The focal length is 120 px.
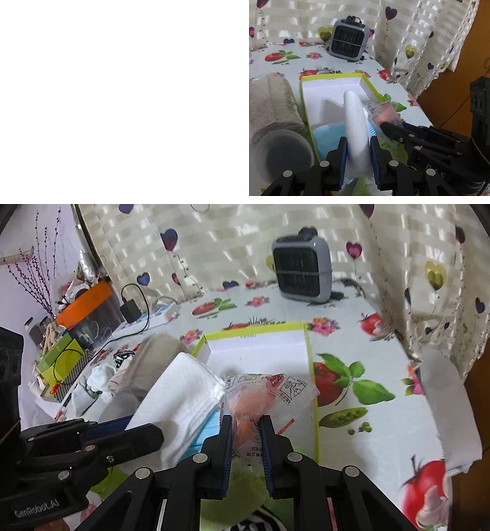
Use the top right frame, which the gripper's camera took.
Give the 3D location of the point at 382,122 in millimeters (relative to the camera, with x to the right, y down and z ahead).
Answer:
(18, 34, 164)

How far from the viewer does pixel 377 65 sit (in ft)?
1.47

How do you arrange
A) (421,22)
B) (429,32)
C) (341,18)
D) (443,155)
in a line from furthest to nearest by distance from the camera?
(429,32), (421,22), (341,18), (443,155)

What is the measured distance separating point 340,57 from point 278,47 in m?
0.25

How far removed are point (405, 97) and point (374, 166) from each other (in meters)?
0.29

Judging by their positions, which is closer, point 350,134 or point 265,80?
point 350,134

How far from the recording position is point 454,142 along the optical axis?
12.0 centimetres

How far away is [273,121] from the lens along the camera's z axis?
4.18 inches

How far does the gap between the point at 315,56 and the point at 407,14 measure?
1.296ft

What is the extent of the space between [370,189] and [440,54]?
2.722 ft

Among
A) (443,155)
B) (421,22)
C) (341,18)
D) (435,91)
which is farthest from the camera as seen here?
(435,91)

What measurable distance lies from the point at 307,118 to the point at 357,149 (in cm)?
10.4

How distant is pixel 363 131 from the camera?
0.374 ft

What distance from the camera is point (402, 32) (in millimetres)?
456

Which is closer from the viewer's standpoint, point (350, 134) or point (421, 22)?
point (350, 134)

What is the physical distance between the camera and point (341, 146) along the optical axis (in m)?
0.10

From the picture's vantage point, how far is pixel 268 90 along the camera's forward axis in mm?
128

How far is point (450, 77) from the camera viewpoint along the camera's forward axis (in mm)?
769

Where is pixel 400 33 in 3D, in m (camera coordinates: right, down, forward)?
(0.136, -0.276, 0.463)

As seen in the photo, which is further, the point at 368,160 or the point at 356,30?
the point at 356,30

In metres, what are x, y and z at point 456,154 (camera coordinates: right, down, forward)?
(0.091, 0.054, 0.093)

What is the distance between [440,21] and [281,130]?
0.90 meters

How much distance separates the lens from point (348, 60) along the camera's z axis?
1.359ft
